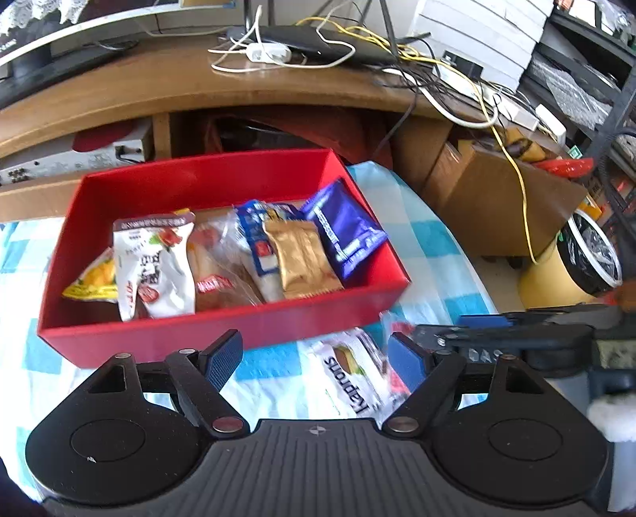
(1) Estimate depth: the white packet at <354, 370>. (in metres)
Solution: 0.23 metres
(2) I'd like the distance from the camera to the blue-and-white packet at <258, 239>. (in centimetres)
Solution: 26 centimetres
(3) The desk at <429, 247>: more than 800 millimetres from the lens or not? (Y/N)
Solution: N
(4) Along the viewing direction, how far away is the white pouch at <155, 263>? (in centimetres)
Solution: 19 centimetres
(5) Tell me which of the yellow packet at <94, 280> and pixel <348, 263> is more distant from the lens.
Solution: Pixel <348, 263>
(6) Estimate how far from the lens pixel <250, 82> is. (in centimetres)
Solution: 27 centimetres
